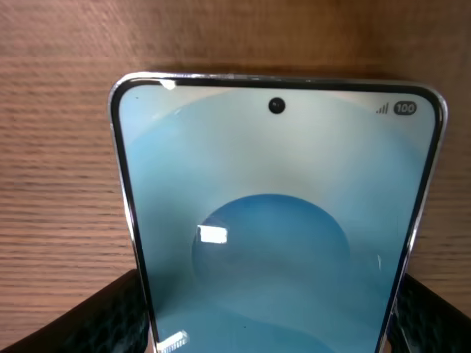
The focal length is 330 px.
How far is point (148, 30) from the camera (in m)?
0.071
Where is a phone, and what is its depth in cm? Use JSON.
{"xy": [275, 166], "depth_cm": 7.2}
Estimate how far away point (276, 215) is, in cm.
7.7
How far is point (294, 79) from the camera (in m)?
0.066
